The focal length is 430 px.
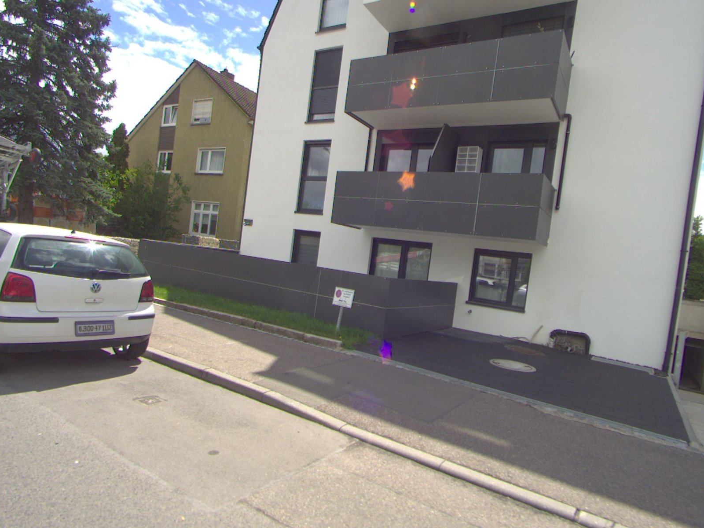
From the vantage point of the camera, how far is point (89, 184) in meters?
18.6

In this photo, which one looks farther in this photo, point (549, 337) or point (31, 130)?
point (31, 130)

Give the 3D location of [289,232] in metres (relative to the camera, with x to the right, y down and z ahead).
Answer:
(-2.04, -0.99, 14.44)

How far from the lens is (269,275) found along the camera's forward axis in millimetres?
9788

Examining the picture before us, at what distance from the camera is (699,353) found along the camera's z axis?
24780mm

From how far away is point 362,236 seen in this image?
12.8 meters

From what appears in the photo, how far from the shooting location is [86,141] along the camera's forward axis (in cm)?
1727

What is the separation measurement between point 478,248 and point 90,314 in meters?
8.59

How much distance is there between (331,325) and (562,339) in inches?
210

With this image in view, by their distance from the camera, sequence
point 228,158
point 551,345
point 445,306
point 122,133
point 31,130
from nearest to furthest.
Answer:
point 551,345 < point 445,306 < point 31,130 < point 228,158 < point 122,133

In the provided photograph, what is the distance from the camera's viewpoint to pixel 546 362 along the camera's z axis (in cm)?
789

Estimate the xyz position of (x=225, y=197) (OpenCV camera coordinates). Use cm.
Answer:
(-650, -332, 2314)

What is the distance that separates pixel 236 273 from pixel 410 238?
468 cm

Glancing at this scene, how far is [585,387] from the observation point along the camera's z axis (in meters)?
6.23

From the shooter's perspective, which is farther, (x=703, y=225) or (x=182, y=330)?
(x=703, y=225)

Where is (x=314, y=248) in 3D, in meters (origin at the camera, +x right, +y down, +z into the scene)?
(-1.17, -0.47, 13.99)

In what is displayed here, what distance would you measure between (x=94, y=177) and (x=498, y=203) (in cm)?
1838

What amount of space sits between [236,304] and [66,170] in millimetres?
11504

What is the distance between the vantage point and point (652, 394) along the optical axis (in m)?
6.33

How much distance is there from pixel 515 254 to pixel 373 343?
4827 millimetres

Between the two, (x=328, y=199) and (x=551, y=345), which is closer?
(x=551, y=345)

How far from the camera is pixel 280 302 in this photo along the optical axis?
31.3 ft

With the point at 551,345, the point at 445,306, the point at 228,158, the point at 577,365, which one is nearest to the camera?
the point at 577,365
